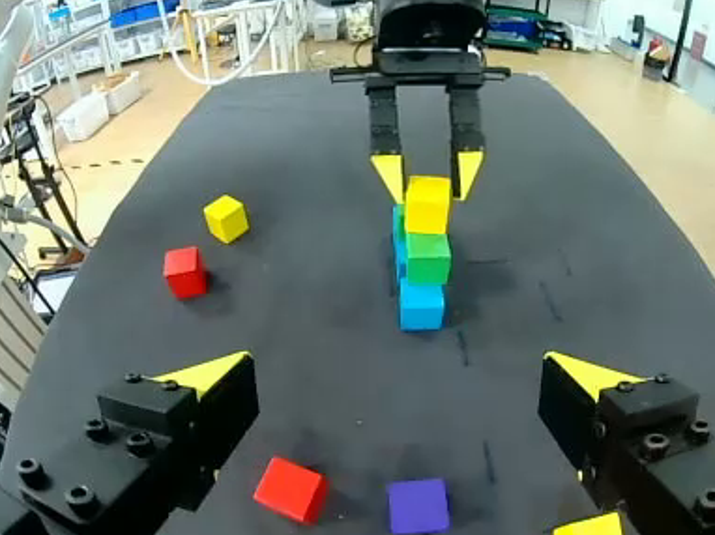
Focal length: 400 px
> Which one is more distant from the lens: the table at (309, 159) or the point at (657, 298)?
The table at (309, 159)
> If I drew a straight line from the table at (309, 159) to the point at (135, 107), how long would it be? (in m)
Roughly 3.054 m
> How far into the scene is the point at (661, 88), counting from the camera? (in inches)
Roughly 108.9 in
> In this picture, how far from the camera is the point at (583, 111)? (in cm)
Roughly 232.8 cm
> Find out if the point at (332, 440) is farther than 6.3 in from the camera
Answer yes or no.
Yes
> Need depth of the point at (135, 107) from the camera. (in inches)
Roughly 105.7 in
